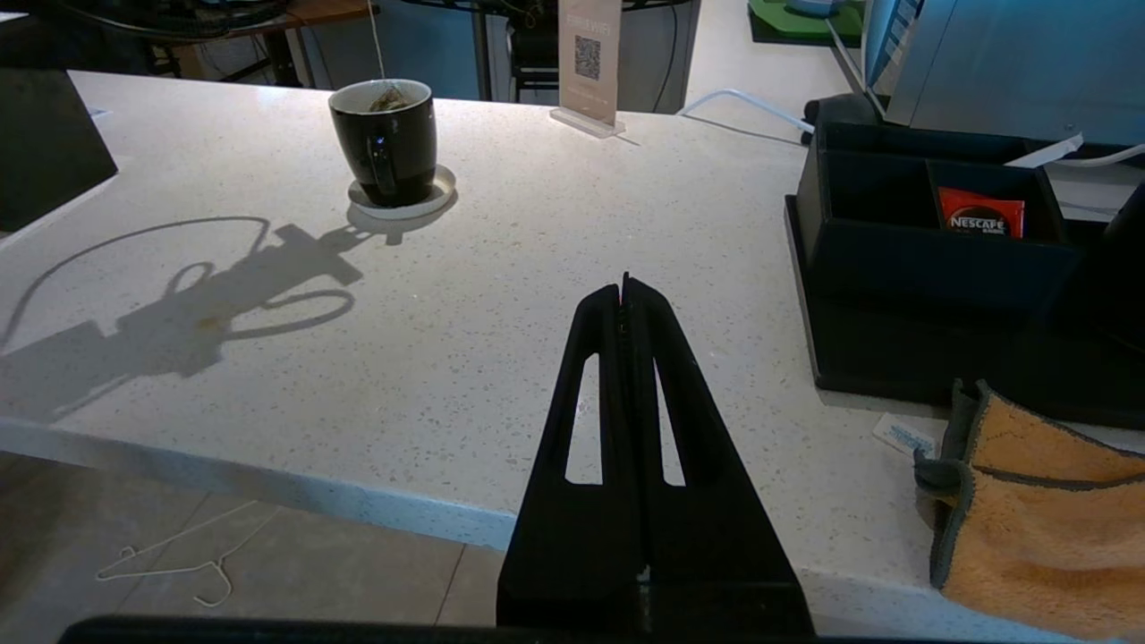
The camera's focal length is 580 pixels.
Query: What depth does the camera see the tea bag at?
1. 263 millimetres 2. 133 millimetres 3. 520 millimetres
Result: 3
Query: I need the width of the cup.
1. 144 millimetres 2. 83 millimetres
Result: 2
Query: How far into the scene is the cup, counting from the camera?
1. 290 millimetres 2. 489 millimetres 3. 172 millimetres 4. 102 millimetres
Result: 2
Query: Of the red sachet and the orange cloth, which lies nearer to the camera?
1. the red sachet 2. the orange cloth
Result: 2
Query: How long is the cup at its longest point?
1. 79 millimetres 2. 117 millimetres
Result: 2
